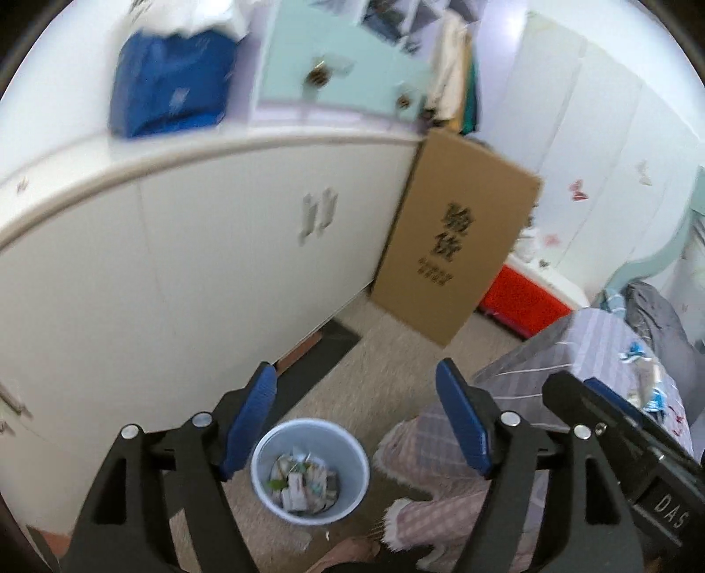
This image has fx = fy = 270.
Out of the spot at <163, 334> and the spot at <303, 200>, the one further from the camera is the spot at <303, 200>.
Out of the spot at <529, 117> and the spot at <316, 483>, closest to the camera is the spot at <316, 483>.
Looking through the camera, the spot at <585, 246> is about 1158 millimeters away.
